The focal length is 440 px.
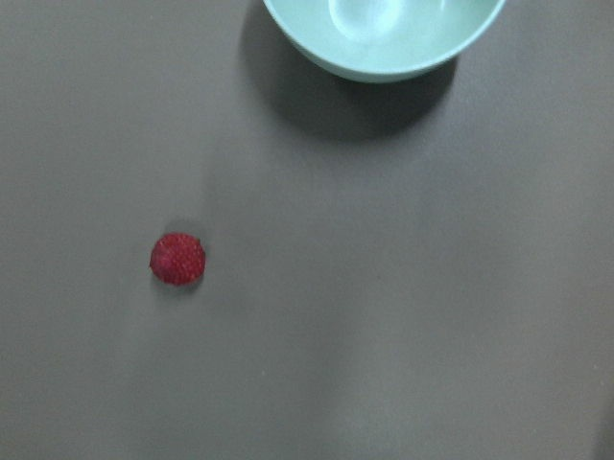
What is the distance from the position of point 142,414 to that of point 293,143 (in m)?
0.19

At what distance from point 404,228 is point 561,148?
0.352 feet

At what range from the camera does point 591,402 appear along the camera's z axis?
10.37 inches

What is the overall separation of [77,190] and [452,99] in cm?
24.1

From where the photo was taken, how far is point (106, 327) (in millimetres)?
276

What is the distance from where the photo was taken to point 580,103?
0.27 meters

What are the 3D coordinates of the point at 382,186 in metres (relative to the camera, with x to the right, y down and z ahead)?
(0.046, -0.026, 0.273)

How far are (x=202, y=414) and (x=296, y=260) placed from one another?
11.1 centimetres

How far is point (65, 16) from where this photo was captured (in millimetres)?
285

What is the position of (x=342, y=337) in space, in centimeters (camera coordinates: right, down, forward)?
(2.1, 6.7, 27.1)

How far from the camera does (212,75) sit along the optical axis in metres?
0.28

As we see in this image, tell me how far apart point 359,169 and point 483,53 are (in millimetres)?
105

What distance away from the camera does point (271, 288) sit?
0.27 metres

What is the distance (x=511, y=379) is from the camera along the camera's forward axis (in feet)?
0.87

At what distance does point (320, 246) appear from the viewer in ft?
0.90

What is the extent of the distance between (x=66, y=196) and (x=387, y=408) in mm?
239

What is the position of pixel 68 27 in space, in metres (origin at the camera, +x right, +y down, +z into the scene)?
(-0.154, -0.130, 0.284)

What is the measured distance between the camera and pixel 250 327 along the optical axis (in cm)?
27.3
